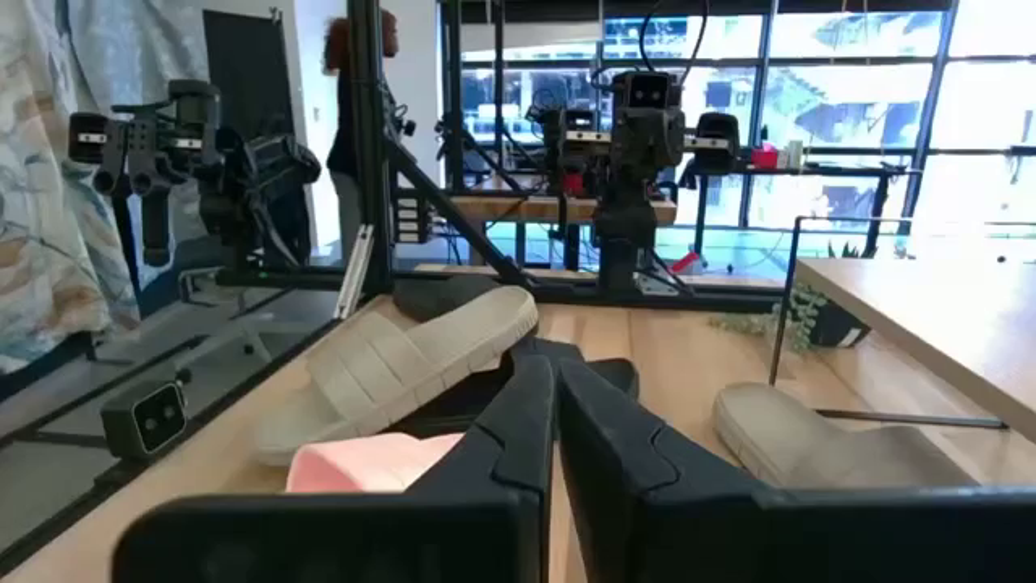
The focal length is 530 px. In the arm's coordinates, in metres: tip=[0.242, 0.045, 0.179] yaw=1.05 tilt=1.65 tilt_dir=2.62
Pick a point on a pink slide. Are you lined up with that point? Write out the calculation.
Pink slide: at (368, 463)
Going straight down, the gripper lands: below the image
Offset right in the image ≈ -0.097 m
Offset up in the image ≈ 0.168 m
Image right, in the arm's axes = (cos(yaw), sin(yaw)) = (cos(1.05), sin(1.05)) = (0.498, 0.867)
Image up, in the arm's axes = (-sin(yaw), cos(yaw)) = (-0.867, 0.498)
Move = offset right * image right + offset up * image up = -0.097 * (0.498, 0.867) + 0.168 * (-0.867, 0.498) = (-0.194, 0.000) m
Goal = tip + move = (0.242, 0.045) + (-0.194, 0.000) = (0.048, 0.045) m
Length of the move = sqrt((-0.194)^2 + 0.000^2) = 0.194 m
Lined up (within 0.02 m)? 0.194 >= 0.02, so no
